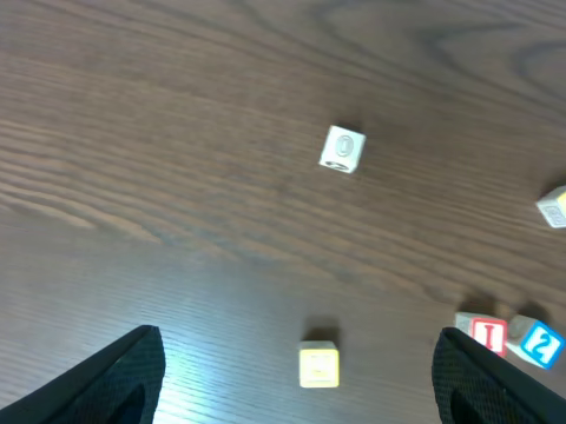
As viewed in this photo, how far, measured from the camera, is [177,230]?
13.73 inches

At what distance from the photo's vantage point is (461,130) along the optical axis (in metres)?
0.36

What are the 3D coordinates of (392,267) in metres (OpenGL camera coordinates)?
(0.099, -0.051, -0.345)

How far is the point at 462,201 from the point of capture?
352mm

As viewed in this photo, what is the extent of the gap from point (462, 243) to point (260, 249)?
7.36 inches

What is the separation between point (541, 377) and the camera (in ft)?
1.10

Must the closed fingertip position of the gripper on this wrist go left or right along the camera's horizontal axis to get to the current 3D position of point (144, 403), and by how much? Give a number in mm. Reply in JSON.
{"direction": "left", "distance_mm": 34}

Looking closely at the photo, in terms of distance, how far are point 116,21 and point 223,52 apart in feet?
0.35

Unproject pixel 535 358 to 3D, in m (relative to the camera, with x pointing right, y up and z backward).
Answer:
(0.209, -0.121, -0.306)

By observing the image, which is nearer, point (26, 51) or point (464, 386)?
point (464, 386)

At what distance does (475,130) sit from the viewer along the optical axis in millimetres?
360

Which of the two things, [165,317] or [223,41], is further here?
[223,41]

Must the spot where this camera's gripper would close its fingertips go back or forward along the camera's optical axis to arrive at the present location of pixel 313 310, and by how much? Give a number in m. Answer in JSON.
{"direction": "forward", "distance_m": 0.246}

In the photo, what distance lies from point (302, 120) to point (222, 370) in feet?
0.78

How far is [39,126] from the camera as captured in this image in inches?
14.13

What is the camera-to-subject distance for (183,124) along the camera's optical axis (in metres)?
0.36

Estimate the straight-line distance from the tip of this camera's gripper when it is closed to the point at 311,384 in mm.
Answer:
235

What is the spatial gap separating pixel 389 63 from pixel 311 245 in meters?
0.19

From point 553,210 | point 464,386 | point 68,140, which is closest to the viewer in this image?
point 464,386

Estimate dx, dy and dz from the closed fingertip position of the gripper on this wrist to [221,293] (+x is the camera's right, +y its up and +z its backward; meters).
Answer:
(-0.057, -0.039, -0.248)

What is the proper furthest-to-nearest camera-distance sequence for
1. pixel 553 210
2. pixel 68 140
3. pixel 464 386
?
pixel 68 140 → pixel 553 210 → pixel 464 386

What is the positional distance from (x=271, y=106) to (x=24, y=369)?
32.0 centimetres

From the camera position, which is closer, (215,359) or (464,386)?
(464,386)

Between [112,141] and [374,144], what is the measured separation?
9.58 inches

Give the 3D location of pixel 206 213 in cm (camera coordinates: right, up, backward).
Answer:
(-6.9, -0.2, -35.0)

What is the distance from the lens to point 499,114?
362 millimetres

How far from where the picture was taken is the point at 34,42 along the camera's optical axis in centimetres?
36.8
